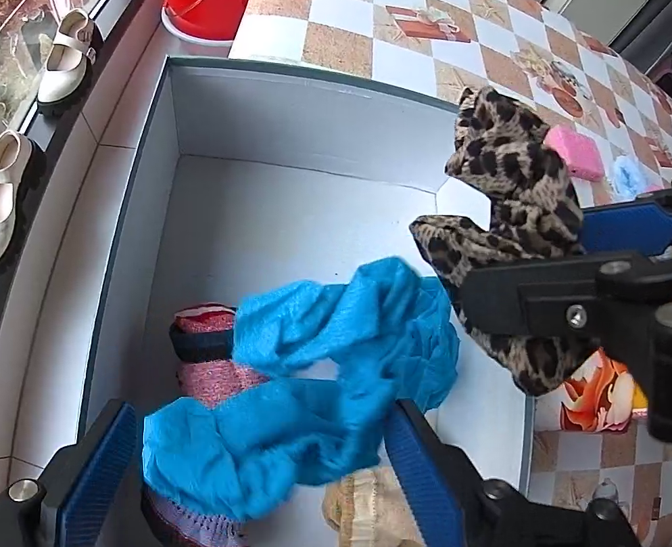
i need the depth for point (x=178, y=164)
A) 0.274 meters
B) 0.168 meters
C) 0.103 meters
A)
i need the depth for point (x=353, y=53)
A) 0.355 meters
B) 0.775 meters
A)
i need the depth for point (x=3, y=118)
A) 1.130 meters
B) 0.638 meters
B)
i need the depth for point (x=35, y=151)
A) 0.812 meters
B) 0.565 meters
B)
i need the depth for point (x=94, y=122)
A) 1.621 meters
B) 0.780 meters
B)
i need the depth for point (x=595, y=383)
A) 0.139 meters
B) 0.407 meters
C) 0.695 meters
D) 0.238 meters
D)
